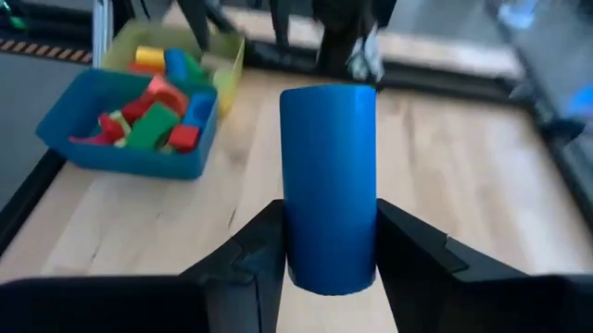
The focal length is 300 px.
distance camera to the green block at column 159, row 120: 36 centimeters
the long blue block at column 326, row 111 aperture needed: 3 centimeters
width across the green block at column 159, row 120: 3 centimeters
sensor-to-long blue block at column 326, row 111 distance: 8 centimeters
